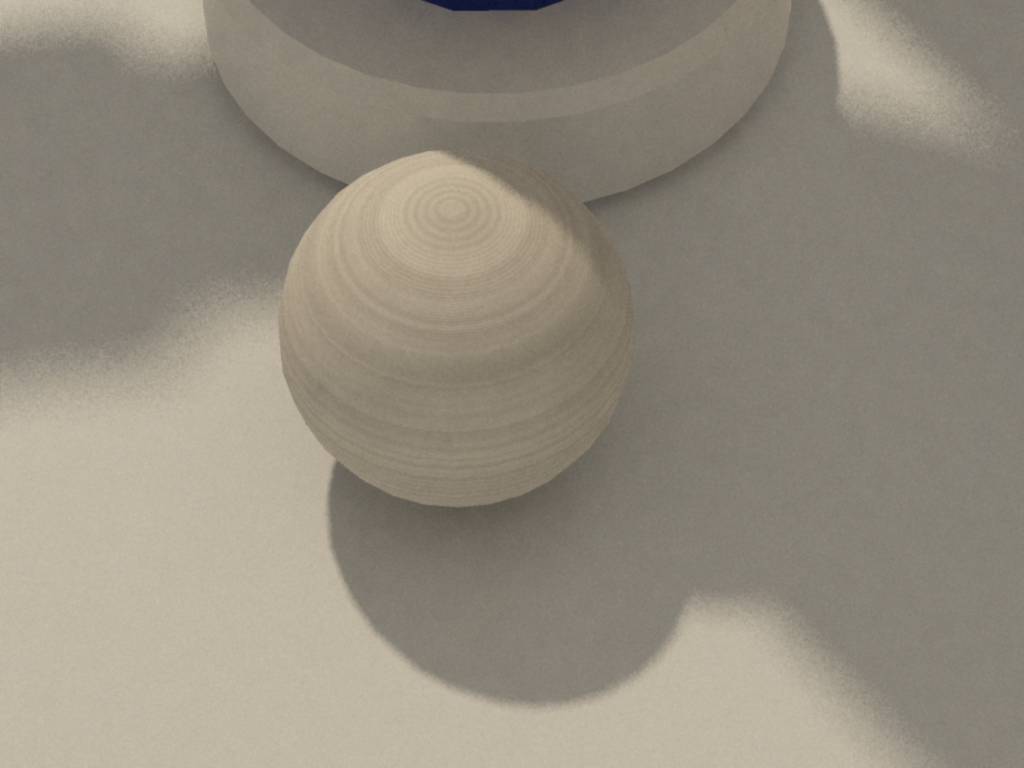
What's the depth to the surface at [1022, 338]? Roughly is fine.

Roughly 59 cm.

How far is the surface at [539, 49] from where the picture was taken? Roughly is fine.

Roughly 59 cm.

Estimate depth: the ball located at [456, 328]. Roughly is fine.

Roughly 51 cm.

What's the as-the-crow-flies distance from the surface at [690, 25] to the ball located at [456, 328]? Roughly is fine.

Roughly 11 cm.

For this image, is the surface at [605, 232] less than 31 cm away from the camera? (yes/no)

No.

